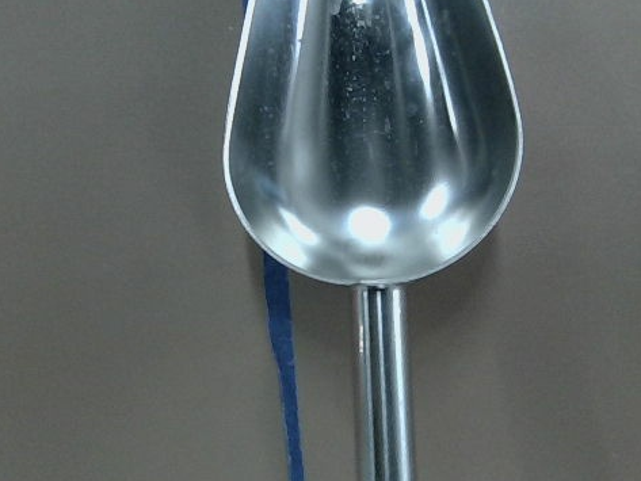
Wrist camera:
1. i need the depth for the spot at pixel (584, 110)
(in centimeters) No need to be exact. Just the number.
24
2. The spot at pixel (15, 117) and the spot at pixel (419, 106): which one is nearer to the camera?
spot at pixel (419, 106)
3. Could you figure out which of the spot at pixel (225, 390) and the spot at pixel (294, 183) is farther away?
spot at pixel (225, 390)
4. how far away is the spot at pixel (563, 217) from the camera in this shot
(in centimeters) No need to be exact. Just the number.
24
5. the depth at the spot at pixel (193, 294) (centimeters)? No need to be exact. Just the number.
26
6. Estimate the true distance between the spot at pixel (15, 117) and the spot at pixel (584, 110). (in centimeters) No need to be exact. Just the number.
23
